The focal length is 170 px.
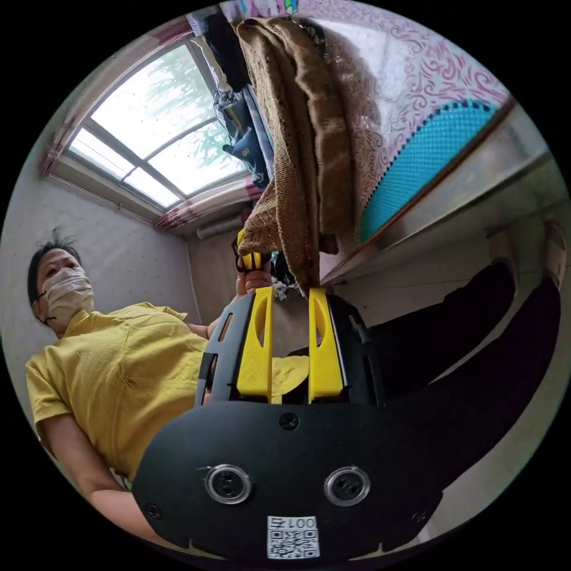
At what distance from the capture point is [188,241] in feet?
11.774

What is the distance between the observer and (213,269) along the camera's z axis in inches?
140.27

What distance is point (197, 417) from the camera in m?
0.043

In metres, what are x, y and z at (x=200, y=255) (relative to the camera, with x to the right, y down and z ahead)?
(-2.058, -0.803, 3.576)

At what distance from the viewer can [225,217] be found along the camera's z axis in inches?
132.64

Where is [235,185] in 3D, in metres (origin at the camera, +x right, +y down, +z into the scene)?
(-0.905, -1.814, 2.505)

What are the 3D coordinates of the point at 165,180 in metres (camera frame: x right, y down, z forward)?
(-2.018, -1.801, 1.965)

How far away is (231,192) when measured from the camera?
8.333 feet

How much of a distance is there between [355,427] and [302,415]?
18 millimetres

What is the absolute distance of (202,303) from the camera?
3548 millimetres

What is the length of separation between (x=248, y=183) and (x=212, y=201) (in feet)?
2.461

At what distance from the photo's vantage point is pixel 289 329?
128.82 inches

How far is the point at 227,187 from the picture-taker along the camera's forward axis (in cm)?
253.3

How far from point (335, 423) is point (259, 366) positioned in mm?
39

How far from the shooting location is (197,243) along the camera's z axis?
3590 millimetres

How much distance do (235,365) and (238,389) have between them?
0.036ft
